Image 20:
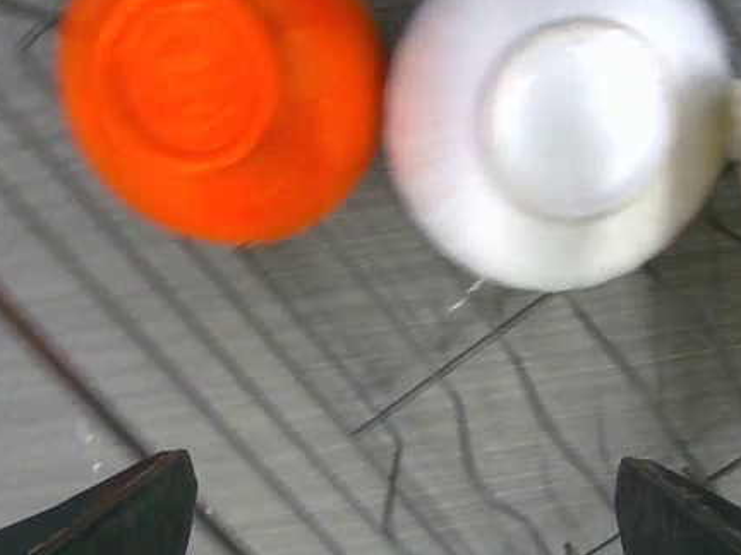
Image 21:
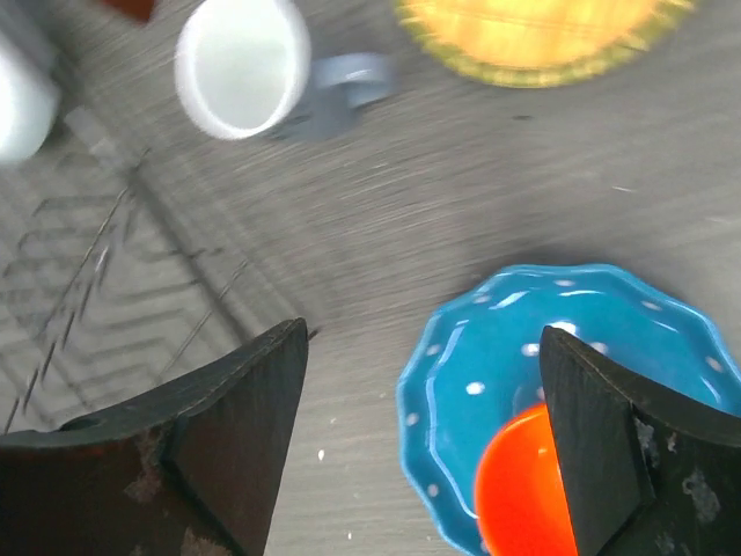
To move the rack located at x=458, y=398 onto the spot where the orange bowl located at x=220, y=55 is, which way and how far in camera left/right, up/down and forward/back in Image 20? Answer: left by 3 inches, up by 4 inches, back by 5 inches
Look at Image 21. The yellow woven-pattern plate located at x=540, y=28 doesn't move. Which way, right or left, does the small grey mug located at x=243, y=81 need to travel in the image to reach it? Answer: right
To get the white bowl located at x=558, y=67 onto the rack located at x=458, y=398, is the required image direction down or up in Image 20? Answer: down
